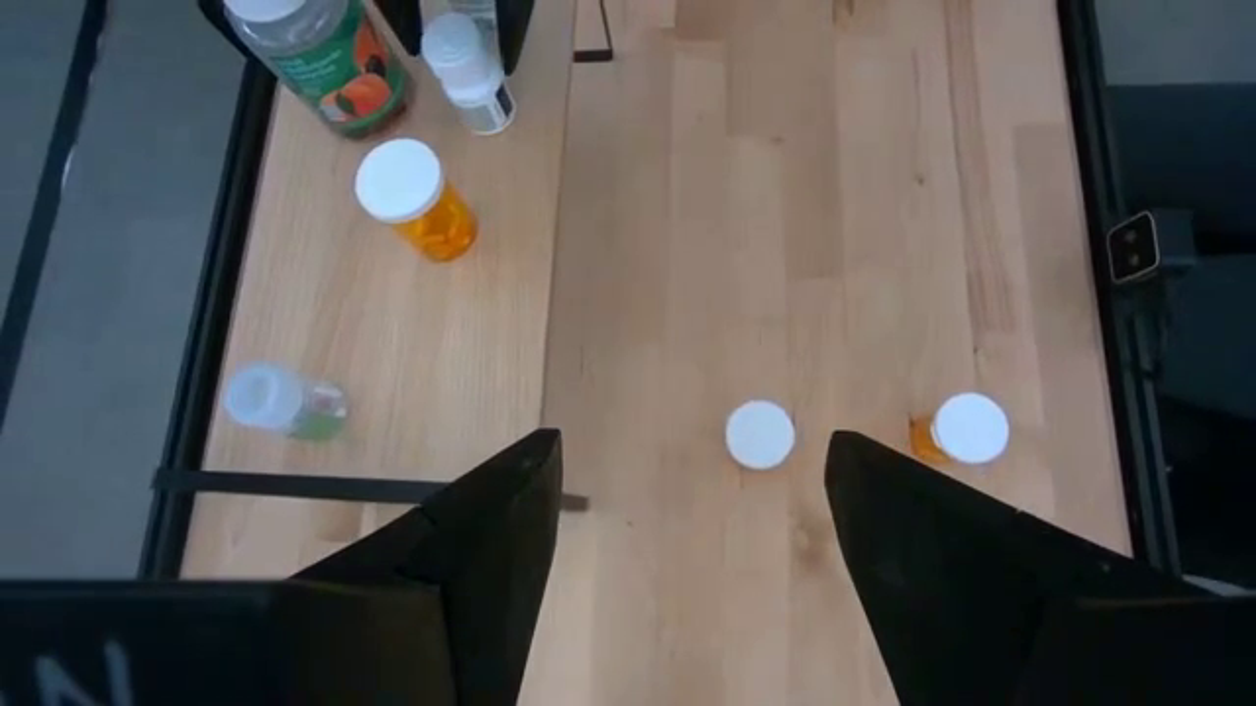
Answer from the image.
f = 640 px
What is the length of the small orange bottle at <407, 197> at its widest or tallest, whichever is longer? A rough figure will do. 7 cm.
How much is the distance from the small orange bottle at <407, 197> to the white disc at <756, 432>? A rough figure will do. 25 cm.
Which of the small orange bottle at <407, 197> and the white disc at <756, 432> is at the front, depth-wise? The small orange bottle.
Please work out how wide the small orange bottle at <407, 197> is. A rough figure will do. 4 cm.
how wide the white disc at <756, 432> is? A rough figure will do. 4 cm.
